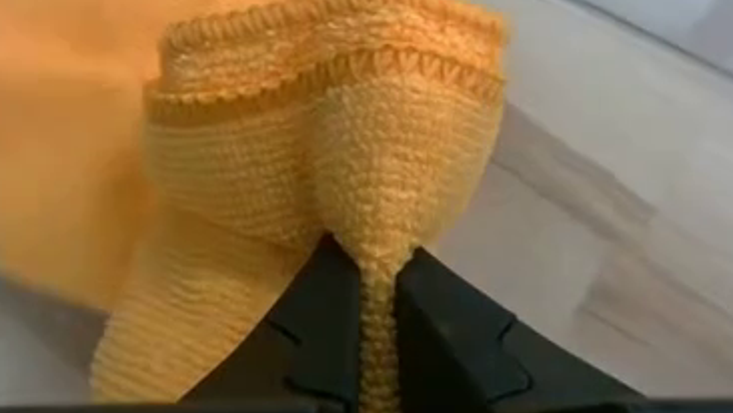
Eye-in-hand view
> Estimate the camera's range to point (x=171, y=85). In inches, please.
Point (x=171, y=85) sits about 4.2 in away.
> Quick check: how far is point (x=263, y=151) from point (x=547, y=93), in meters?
Looks like 0.104 m.
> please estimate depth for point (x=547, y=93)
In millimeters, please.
Estimated at 180 mm.
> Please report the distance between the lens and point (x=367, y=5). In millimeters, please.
Looks like 97 mm.
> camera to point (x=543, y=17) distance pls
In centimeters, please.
Roughly 18.3 cm.
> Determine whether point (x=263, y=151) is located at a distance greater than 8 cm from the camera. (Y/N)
Y
